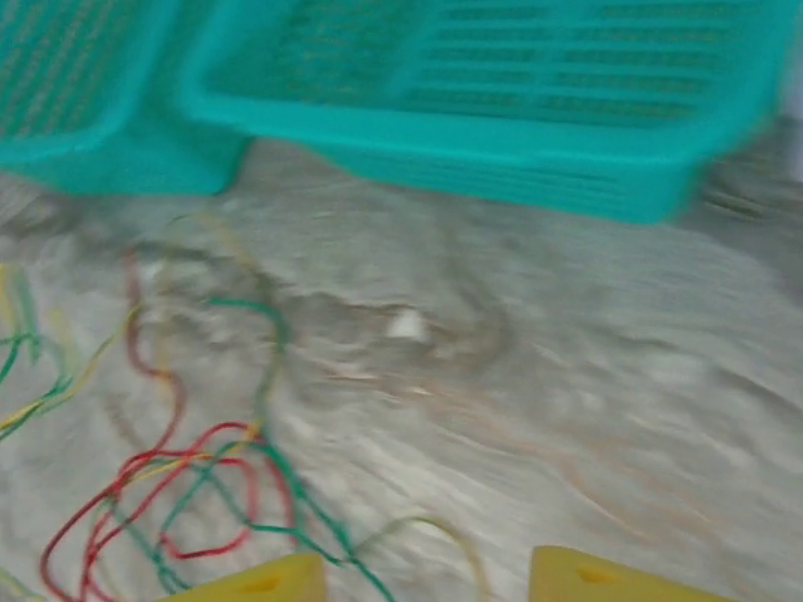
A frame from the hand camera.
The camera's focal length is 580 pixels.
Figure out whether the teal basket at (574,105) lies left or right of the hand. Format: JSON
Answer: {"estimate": "right"}
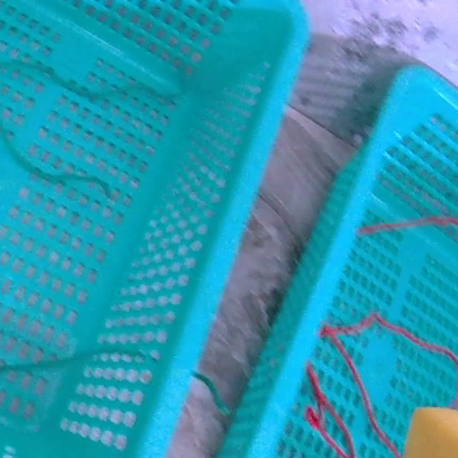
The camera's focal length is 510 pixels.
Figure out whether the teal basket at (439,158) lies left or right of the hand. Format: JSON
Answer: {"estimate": "right"}
